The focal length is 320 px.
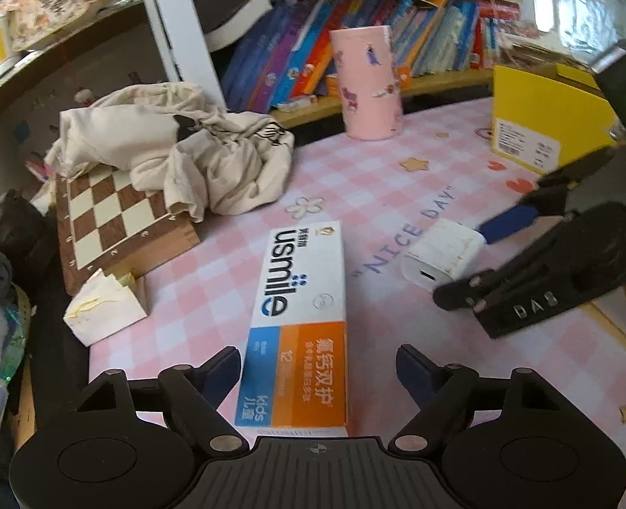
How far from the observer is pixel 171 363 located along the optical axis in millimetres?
207

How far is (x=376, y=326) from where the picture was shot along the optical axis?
0.200m

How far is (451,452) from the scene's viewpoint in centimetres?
5.1

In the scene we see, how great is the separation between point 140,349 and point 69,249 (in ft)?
0.457

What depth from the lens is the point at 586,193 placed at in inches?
4.75

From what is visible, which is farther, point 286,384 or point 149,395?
point 286,384

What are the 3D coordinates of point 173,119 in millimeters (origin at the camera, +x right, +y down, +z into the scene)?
(-138, -136, 274)

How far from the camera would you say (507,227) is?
0.201 metres

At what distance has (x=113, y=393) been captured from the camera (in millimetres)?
74

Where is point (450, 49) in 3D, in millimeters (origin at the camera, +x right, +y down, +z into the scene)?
(296, -460, 545)

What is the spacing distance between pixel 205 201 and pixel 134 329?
14.4cm

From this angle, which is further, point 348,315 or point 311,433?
point 348,315

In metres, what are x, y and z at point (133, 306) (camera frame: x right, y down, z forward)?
(-0.154, 0.042, 0.237)

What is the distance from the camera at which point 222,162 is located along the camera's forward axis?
0.313 m

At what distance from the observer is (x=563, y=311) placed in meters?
0.098

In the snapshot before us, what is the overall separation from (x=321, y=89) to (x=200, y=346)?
17.99 inches

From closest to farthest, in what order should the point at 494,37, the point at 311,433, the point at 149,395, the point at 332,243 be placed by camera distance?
1. the point at 149,395
2. the point at 311,433
3. the point at 332,243
4. the point at 494,37

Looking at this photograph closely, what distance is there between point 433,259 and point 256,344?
0.123 m

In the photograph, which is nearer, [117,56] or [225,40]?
[225,40]

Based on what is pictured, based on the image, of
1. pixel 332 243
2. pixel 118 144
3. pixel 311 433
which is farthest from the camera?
pixel 118 144

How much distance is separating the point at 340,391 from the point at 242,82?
470 mm

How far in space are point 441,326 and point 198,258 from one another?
224mm

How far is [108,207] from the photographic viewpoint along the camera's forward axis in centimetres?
27.3
